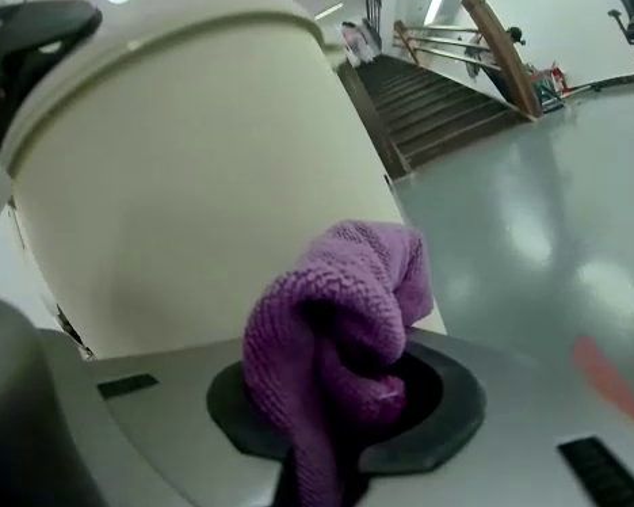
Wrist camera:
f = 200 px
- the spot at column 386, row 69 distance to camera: 9 feet
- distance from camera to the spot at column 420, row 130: 5 feet
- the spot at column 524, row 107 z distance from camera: 3 feet
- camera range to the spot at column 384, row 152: 5 feet
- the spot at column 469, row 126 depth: 4 feet
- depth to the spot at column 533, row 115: 3 feet
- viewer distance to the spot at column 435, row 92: 6 feet
